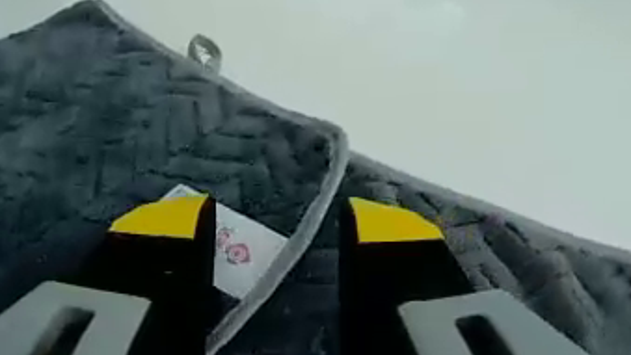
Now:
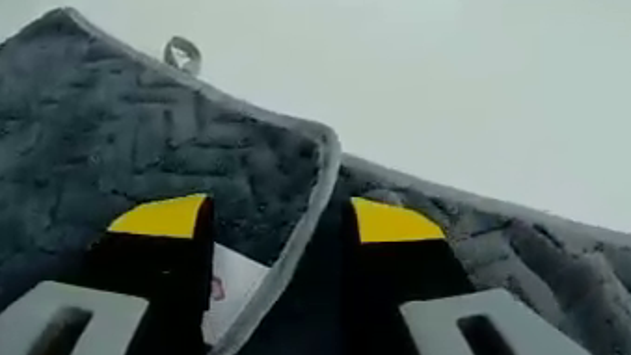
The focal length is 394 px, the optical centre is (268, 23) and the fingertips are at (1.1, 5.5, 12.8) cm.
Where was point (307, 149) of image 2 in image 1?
[319, 144]
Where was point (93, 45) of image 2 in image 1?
[123, 37]
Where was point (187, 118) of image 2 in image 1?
[212, 109]
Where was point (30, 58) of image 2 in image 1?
[62, 45]
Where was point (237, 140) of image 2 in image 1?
[258, 131]
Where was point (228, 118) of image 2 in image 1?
[250, 111]
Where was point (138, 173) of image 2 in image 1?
[172, 156]
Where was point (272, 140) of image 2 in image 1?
[289, 134]
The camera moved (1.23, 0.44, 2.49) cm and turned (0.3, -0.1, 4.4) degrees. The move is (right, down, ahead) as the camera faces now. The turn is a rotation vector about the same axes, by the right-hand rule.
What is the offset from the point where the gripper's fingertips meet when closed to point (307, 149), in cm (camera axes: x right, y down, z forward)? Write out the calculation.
In image 1: (319, 144)
Lens distortion: small
With the camera's turn undone = (319, 144) rotated by (-0.3, 0.1, -4.4) degrees = (329, 142)
Parallax in x = 329 − 307 = 22 px
Pixels from centre = 329 − 268 = 61 px
Depth = (focal length × move right − pixels from centre × move ahead) ÷ parallax = (394 × 1.23 − 61 × 2.49) ÷ 22 = (484.62 − 151.89) ÷ 22 = 332.73 ÷ 22 = 15.1 cm
Right of the camera ≈ 1.6 cm
Down from the camera ≈ 5.0 cm
Offset = (right, down, depth) − fingertips = (1.6, 5.0, 15.1) − (1.1, 5.5, 12.8) = (0.5, -0.5, 2.3) cm
If I closed now, would that point be between the fingertips? no
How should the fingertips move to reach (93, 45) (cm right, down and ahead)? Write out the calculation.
In image 1: (123, 37)
Lens distortion: too large to triangulate
Estimated depth ≈ 22.7 cm
Right of the camera ≈ -10.9 cm
Down from the camera ≈ 1.4 cm
Offset = (right, down, depth) − fingertips = (-10.9, 1.4, 22.7) − (1.1, 5.5, 12.8) = (-12.0, -4.1, 9.9) cm
If I closed now, would that point be between the fingertips? no
